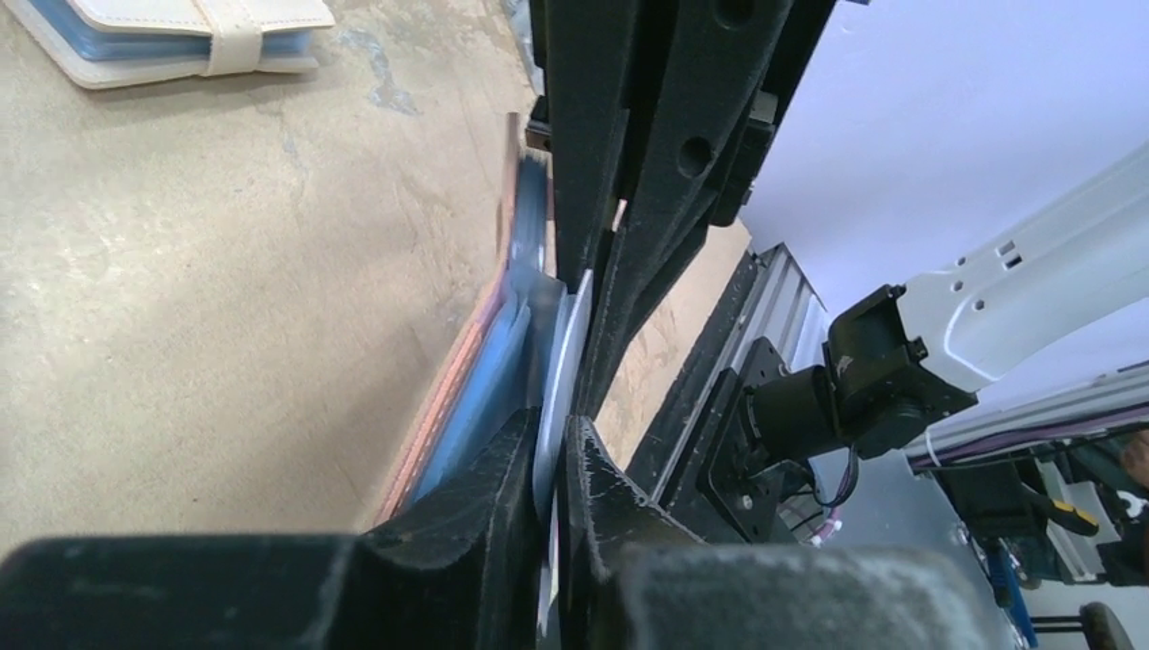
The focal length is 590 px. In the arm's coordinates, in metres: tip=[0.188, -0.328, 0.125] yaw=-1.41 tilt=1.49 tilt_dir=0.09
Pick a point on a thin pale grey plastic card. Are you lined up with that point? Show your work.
Thin pale grey plastic card: pixel (567, 340)
Where the gripper would land if lowered vertically: (356, 528)
Error right in the image: about -0.010 m, ignoring height (the point only appears right of the landing spot because of the viewpoint)
Error up in the image: about 0.013 m
Image right, in the arm's axes = (cos(yaw), sin(yaw)) = (cos(-1.41), sin(-1.41)) = (0.160, -0.987)
Image up, in the arm's axes = (-sin(yaw), cos(yaw)) = (0.987, 0.160)
Move = error right * image right + error up * image up = -0.010 * (0.160, -0.987) + 0.013 * (0.987, 0.160) = (0.011, 0.012) m
New position = tip + move = (0.188, -0.328) + (0.011, 0.012) = (0.199, -0.316) m
Distance to move = sqrt(0.011^2 + 0.012^2) = 0.016 m
Lined up (within 0.02 m)? 0.016 < 0.02, so yes
